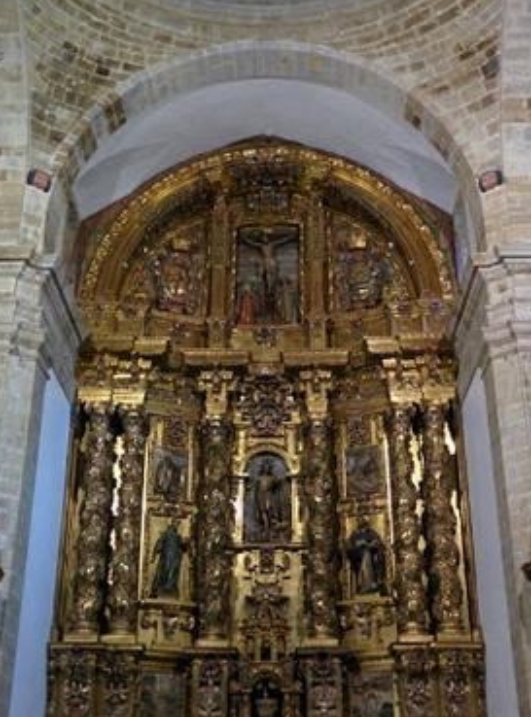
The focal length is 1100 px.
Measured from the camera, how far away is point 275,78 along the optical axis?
46.2ft

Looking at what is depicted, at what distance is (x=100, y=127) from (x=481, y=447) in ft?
19.6

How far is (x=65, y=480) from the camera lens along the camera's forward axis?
546 inches

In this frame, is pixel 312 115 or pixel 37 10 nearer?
pixel 37 10

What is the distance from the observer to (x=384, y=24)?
522 inches

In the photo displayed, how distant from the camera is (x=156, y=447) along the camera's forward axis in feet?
47.7

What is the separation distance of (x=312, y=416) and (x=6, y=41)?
20.0ft

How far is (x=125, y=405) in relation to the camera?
47.2 feet

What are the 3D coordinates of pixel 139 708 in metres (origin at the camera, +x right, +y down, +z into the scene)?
(-1.45, 4.02, 13.08)

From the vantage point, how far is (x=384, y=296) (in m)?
15.3

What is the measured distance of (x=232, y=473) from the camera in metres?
14.5

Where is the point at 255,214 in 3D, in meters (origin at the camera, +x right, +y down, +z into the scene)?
(-0.14, -2.14, 16.26)

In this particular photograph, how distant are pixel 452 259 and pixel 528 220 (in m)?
2.72

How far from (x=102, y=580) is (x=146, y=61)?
634cm

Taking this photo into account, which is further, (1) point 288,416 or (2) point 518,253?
(1) point 288,416

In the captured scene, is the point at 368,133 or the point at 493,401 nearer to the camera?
the point at 493,401

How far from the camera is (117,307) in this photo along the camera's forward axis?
14.9m

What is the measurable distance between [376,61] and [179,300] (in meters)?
4.50

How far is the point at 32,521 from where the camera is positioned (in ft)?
40.0

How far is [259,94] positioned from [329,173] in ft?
5.95

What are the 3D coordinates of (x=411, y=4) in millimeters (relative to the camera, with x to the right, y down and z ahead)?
(1775, -4302, 13099)
